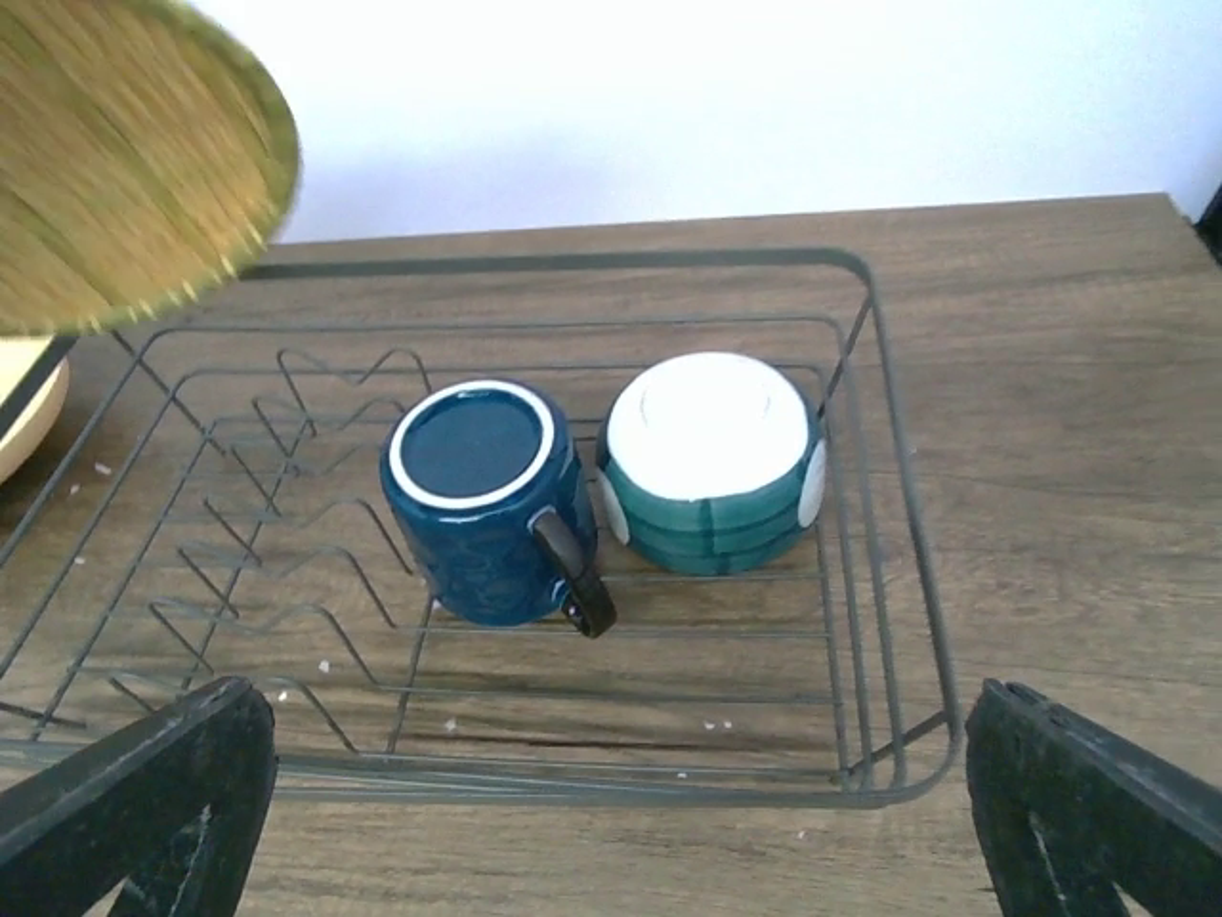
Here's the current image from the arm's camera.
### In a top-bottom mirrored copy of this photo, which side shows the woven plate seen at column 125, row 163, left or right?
left

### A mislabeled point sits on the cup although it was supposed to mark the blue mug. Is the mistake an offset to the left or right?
right

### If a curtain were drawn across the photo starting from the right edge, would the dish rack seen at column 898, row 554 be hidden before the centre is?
yes

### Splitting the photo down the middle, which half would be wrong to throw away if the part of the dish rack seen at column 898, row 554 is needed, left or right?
right

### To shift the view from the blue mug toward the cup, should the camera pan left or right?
right

